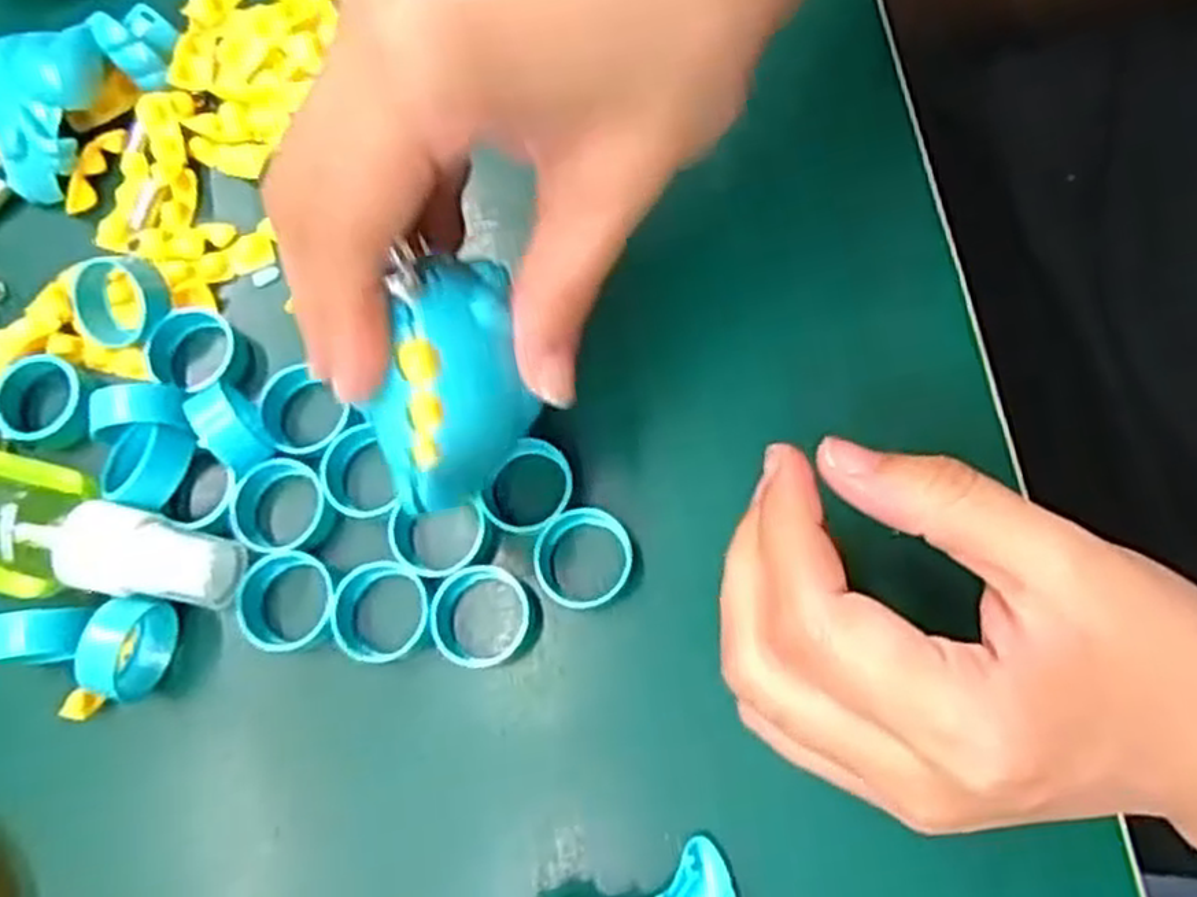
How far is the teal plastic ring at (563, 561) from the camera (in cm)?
27.0
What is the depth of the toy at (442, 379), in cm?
22.0
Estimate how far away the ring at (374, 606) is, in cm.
26.4
